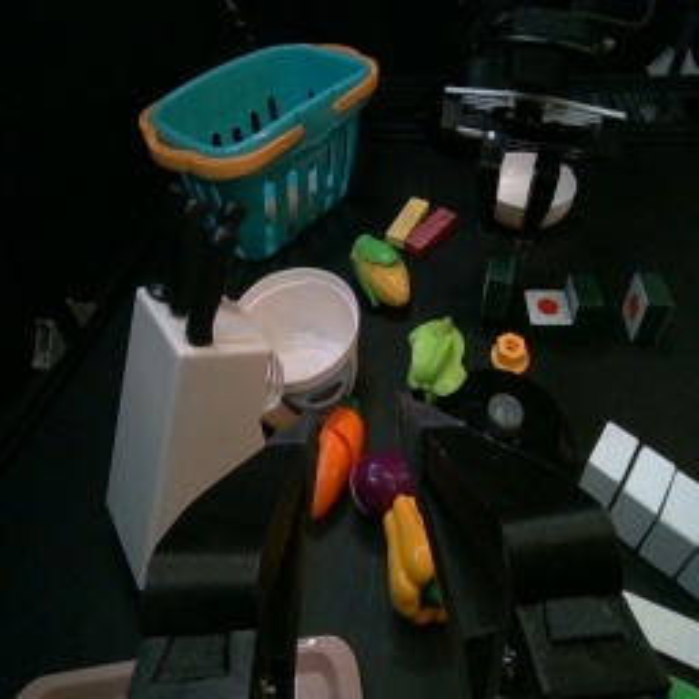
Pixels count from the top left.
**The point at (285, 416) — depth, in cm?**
38.6cm

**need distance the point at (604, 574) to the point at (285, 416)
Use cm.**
34.1cm

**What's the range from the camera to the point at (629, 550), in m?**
0.330m

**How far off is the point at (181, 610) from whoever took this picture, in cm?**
5.8cm

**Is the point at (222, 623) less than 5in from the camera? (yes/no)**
yes

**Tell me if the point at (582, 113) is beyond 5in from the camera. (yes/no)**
yes

